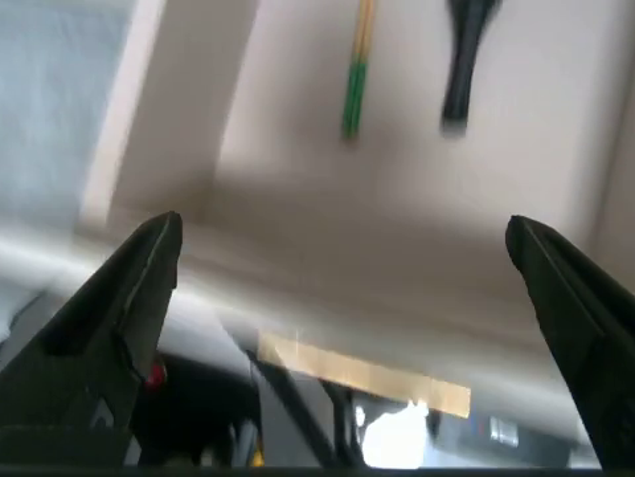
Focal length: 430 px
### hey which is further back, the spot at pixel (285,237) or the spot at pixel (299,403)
The spot at pixel (299,403), it's more distant.

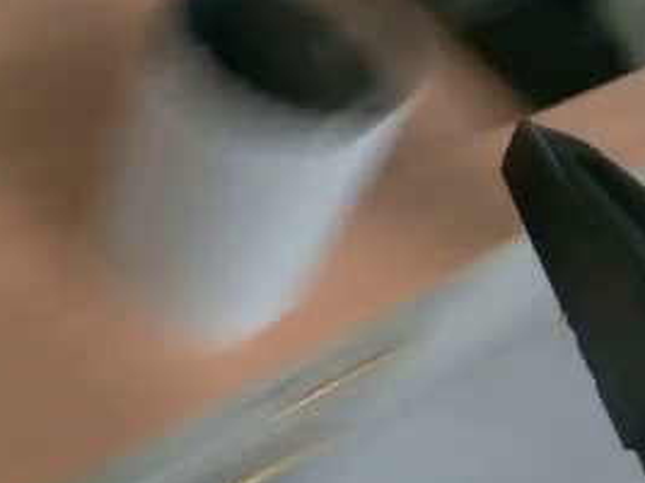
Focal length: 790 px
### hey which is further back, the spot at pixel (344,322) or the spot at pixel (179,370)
The spot at pixel (344,322), it's more distant.

